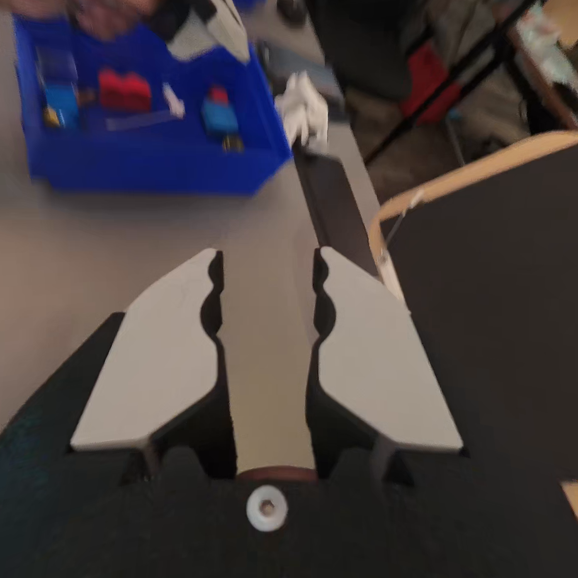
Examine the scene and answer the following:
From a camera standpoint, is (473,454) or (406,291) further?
(406,291)

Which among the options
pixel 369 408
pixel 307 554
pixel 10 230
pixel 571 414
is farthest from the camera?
pixel 10 230

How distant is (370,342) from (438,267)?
1.060 feet

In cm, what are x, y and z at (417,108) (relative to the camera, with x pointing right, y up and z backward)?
(38.9, 55.4, -102.4)

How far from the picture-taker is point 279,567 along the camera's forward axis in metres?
0.045

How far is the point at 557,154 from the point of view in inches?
13.61

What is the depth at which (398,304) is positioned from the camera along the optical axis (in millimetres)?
98

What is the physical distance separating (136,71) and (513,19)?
0.893 meters

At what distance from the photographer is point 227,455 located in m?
0.358

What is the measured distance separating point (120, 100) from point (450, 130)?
2749 millimetres

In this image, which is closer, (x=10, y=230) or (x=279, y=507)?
(x=279, y=507)

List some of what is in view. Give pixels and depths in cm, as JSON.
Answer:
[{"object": "crumpled white cloth", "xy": [304, 111], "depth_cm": 57.2}, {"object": "dark wood-edged panel", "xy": [519, 266], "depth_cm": 34.2}, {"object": "red block", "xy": [125, 90], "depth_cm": 42.4}]

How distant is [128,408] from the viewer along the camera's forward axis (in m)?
0.066

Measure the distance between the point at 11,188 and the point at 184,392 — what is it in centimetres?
41.6

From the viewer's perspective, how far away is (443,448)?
64 millimetres

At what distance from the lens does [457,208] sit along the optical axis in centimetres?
37.5

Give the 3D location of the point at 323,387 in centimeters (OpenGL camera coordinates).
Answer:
(0.7, -2.1, -7.4)

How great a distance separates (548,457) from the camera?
30.7 centimetres
